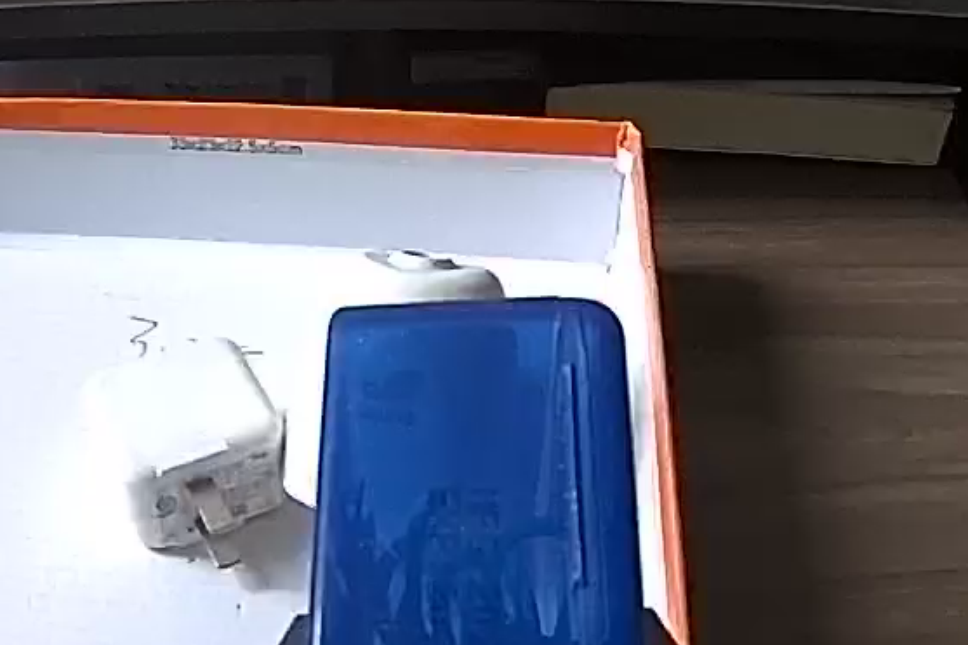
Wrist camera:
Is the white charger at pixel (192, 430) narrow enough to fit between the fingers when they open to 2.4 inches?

Yes

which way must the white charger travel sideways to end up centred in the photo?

Right

